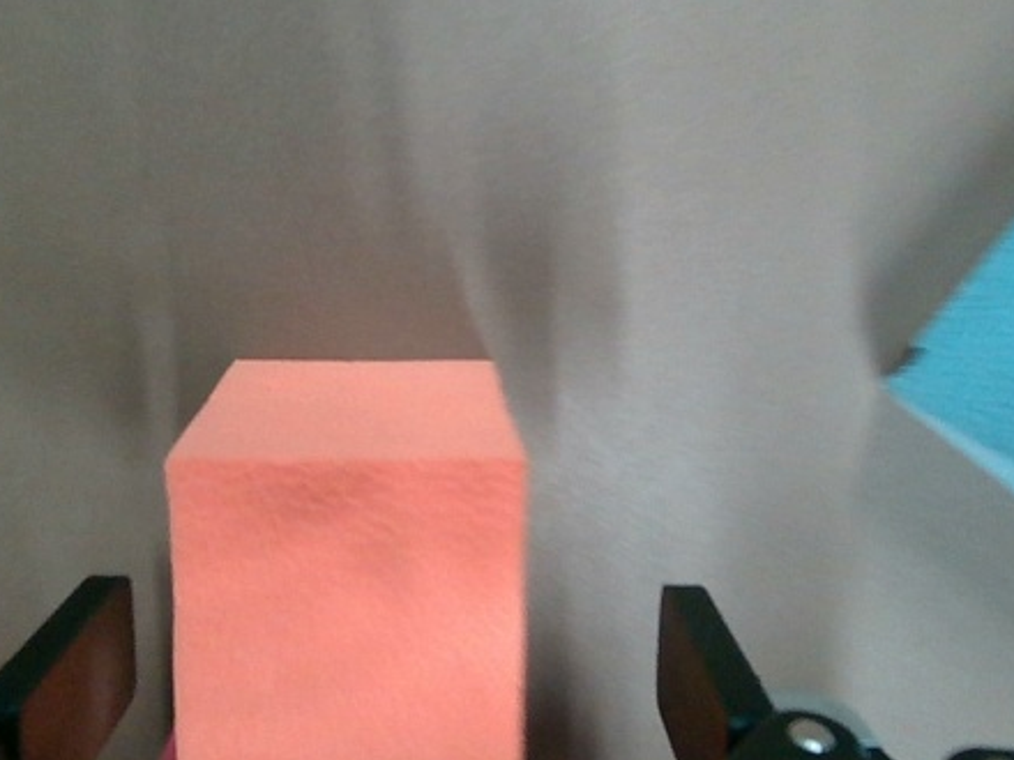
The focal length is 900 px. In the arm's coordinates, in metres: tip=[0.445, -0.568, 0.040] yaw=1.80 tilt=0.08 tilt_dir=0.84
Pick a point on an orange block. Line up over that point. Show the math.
Orange block: pixel (346, 496)
Spot straight below the gripper: (398, 630)
Error right in the picture ≈ -0.006 m
Error up in the picture ≈ 0.034 m
Picture right, in the arm's axes = (cos(yaw), sin(yaw)) = (cos(1.80), sin(1.80)) = (-0.227, 0.974)
Picture up, in the arm's axes = (-sin(yaw), cos(yaw)) = (-0.974, -0.227)
Move = error right * picture right + error up * picture up = -0.006 * (-0.227, 0.974) + 0.034 * (-0.974, -0.227) = (-0.032, -0.014) m
Goal = tip + move = (0.445, -0.568) + (-0.032, -0.014) = (0.413, -0.582) m
Length of the move = sqrt((-0.032)^2 + (-0.014)^2) = 0.035 m
Lined up to begin with (within 0.02 m)? 0.035 >= 0.02, so no
